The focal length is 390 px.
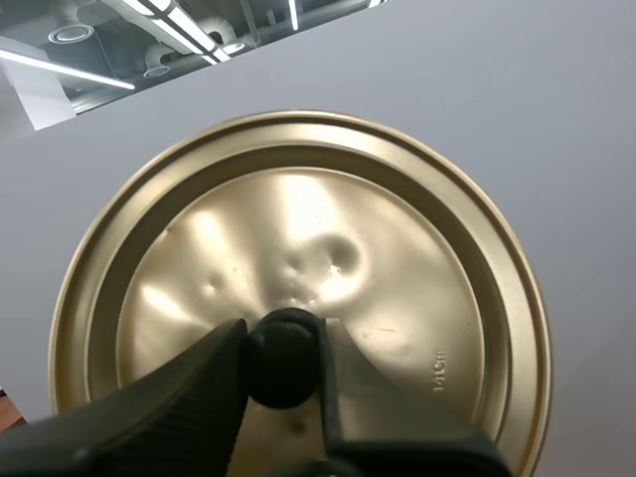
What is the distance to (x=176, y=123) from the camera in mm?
398

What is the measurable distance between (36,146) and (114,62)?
370.5 centimetres

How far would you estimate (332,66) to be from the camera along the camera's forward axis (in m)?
0.385

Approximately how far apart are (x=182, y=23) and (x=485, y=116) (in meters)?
2.970

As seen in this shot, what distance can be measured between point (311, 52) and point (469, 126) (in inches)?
7.15

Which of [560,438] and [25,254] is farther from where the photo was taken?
[560,438]

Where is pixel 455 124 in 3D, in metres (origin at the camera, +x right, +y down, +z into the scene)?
(0.138, -0.120, 0.408)

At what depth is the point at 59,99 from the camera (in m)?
3.483

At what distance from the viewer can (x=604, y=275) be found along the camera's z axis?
1.540ft

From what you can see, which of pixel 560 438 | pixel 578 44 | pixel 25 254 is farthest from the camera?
pixel 560 438

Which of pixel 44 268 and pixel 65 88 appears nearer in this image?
pixel 44 268

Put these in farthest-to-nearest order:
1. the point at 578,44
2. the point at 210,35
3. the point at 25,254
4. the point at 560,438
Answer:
the point at 210,35 → the point at 560,438 → the point at 25,254 → the point at 578,44

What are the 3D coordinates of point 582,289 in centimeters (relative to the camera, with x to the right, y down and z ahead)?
(31.9, 6.4, 47.3)

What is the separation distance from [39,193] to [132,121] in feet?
0.458

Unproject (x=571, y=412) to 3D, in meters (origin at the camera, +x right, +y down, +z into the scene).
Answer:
(0.340, 0.242, 0.527)

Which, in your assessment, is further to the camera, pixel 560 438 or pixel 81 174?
pixel 560 438

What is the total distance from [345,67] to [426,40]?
0.280 ft

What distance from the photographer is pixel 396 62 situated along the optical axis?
1.268 ft

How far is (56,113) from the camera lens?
11.207ft

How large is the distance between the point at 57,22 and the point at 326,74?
3936mm

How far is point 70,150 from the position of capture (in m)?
0.408

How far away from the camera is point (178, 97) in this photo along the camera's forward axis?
15.32 inches

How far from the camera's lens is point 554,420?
53.1 centimetres
